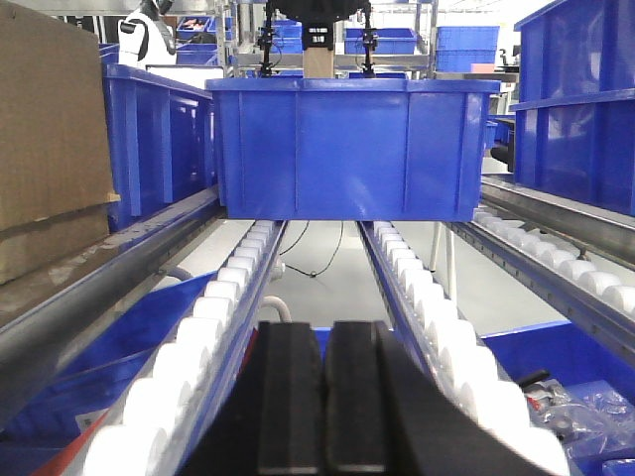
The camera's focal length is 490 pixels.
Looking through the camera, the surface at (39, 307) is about 297 millimeters away.
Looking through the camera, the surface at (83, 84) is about 416 millimeters away.
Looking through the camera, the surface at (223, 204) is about 649 millimeters away.
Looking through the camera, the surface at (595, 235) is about 557 millimeters away.
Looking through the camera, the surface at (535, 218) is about 668 millimeters away.
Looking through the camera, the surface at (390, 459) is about 76 millimeters away.
